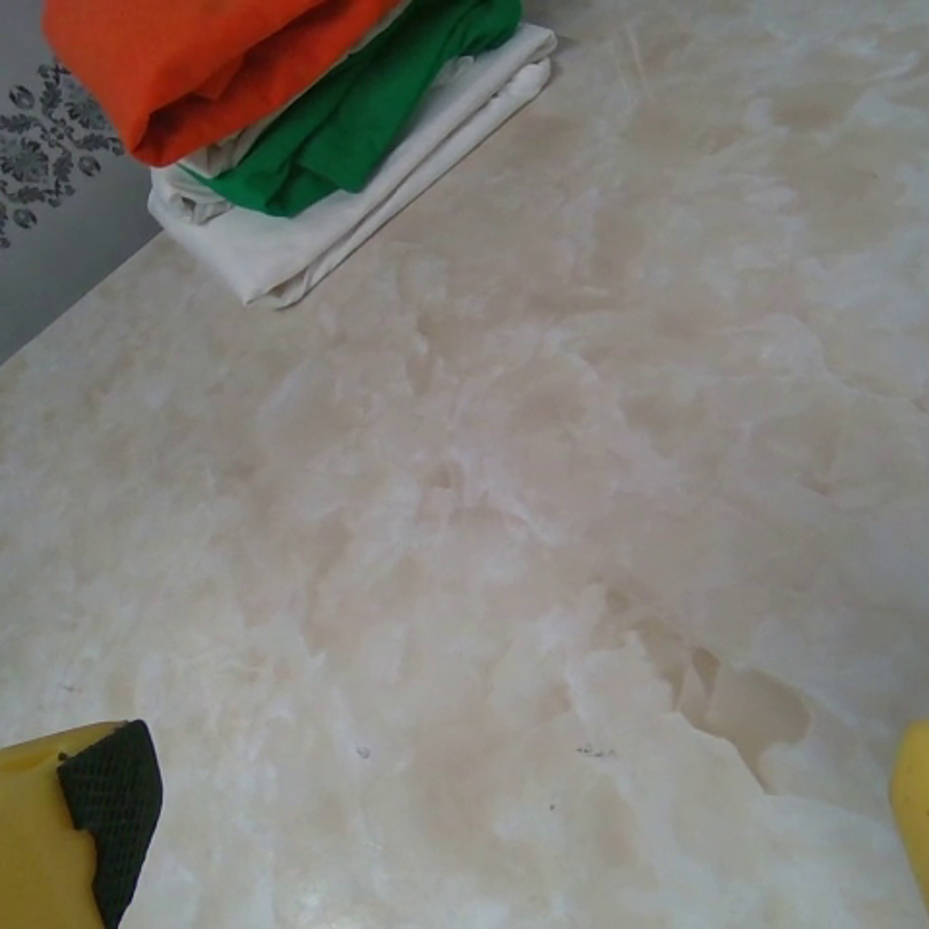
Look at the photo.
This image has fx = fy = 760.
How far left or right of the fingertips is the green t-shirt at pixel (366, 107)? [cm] left by 8.5
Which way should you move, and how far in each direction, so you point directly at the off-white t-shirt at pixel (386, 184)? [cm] left by 7.4, then up by 3.3
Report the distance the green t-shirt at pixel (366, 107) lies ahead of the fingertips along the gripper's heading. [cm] 40.2
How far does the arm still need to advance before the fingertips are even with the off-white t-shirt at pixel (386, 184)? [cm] 38.3
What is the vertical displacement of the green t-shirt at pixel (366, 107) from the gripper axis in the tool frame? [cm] up by 7.2
